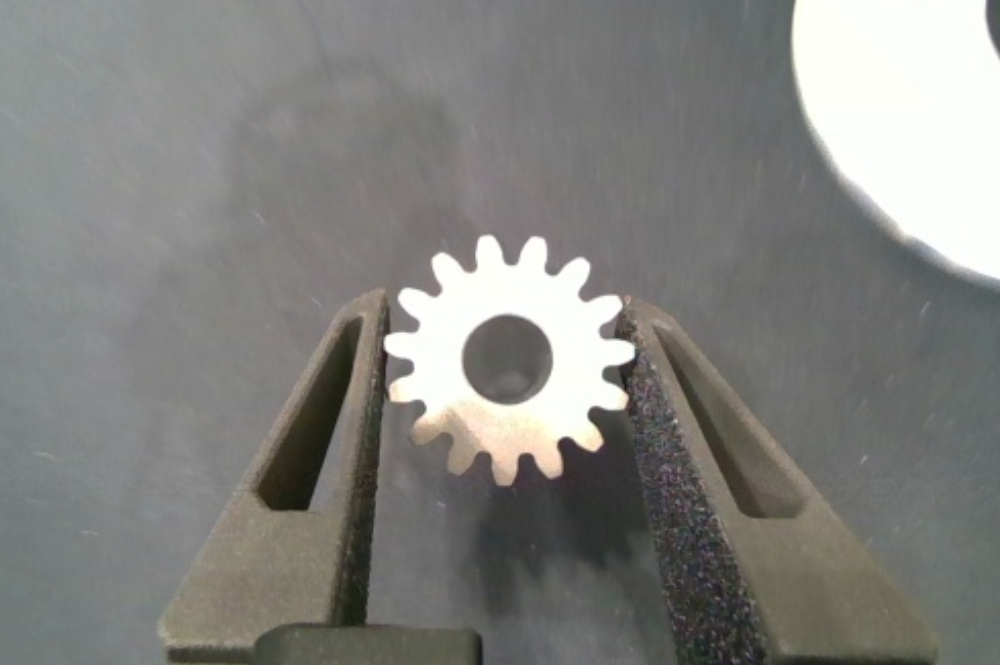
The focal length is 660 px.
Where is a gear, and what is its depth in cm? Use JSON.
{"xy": [509, 288], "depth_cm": 10.9}
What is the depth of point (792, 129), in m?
0.179
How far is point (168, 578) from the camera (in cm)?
17.1
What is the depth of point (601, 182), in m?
0.180
